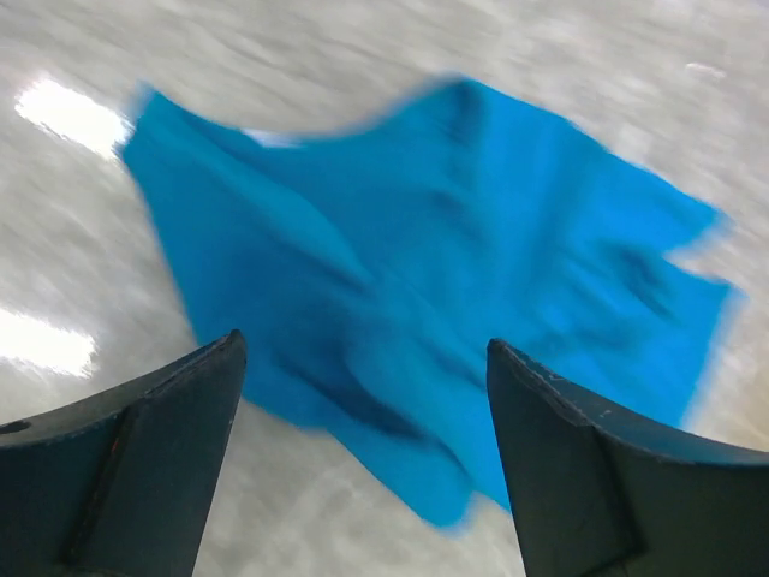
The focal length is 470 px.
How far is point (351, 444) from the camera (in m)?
0.278
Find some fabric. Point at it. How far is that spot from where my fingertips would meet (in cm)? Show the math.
Where the fingertips would meet: at (364, 347), depth ≈ 14.9 cm
Fabric: at (369, 251), depth ≈ 26.5 cm
Forward = object depth - fingertip depth = 26.5 - 14.9 = 11.6 cm
Right of the fingertips ≈ -0.2 cm
Down from the fingertips ≈ -4.0 cm
Straight-line distance = √(forward² + right² + down²) = √(11.6² + (-0.2)² + (-4.0)²) = 12.3 cm
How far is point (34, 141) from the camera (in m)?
0.201
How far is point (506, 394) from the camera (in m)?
0.126
